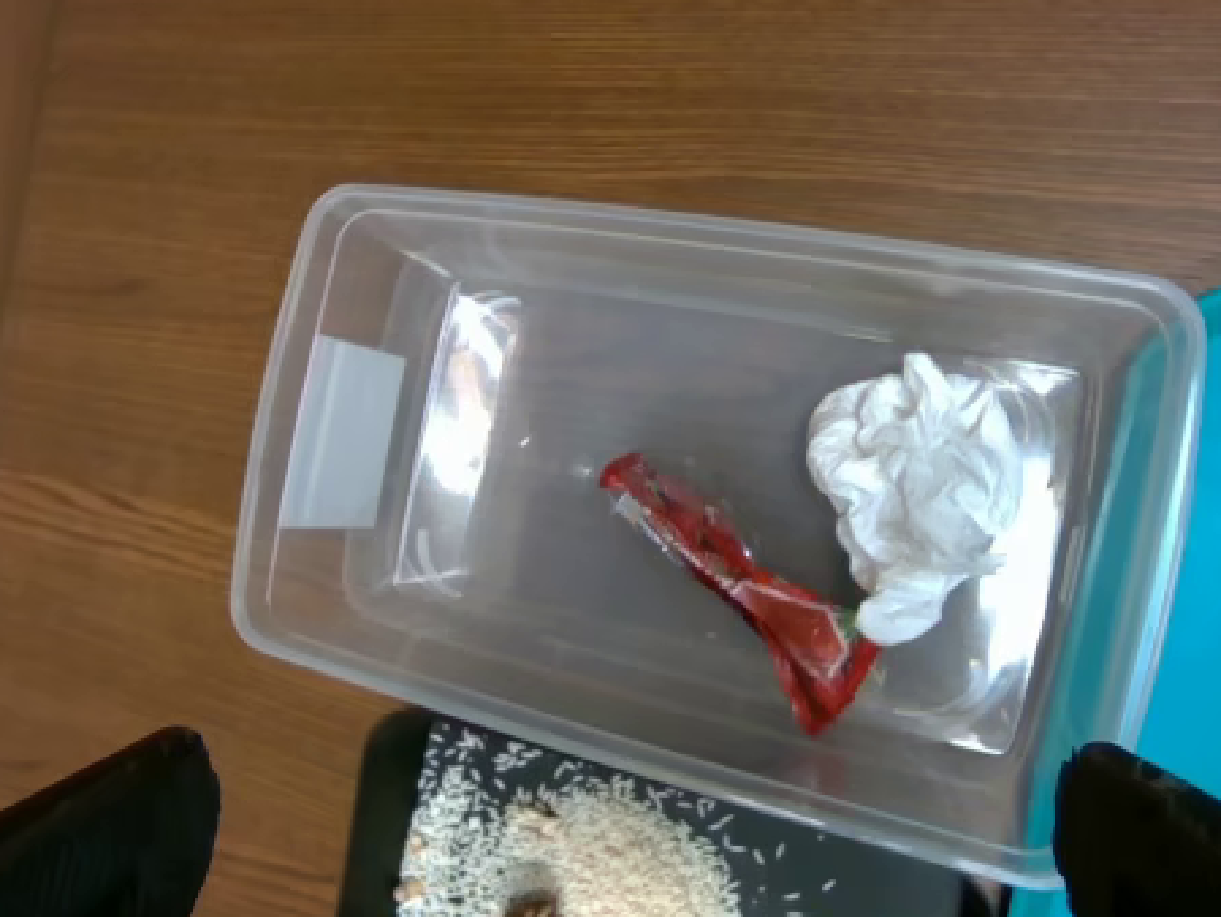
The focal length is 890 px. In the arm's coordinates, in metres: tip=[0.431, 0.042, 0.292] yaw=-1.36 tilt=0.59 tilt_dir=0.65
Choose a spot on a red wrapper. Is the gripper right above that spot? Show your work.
Red wrapper: at (820, 655)
Going straight down, the gripper lands at: (821, 600)
Gap right in the picture ≈ -0.001 m
Gap up in the picture ≈ -0.022 m
Picture right, in the arm's axes = (cos(yaw), sin(yaw)) = (cos(-1.36), sin(-1.36)) = (0.209, -0.978)
Picture up, in the arm's axes = (-sin(yaw), cos(yaw)) = (0.978, 0.209)
Move = gap right × picture right + gap up × picture up = -0.001 × (0.209, -0.978) + (-0.022) × (0.978, 0.209) = (-0.022, -0.004) m
New position = tip + move = (0.431, 0.042) + (-0.022, -0.004) = (0.409, 0.038) m
Distance to move = √((-0.022)² + (-0.004)²) = 0.022 m
Lined up (within 0.02 m)? 0.022 ≥ 0.02, so no
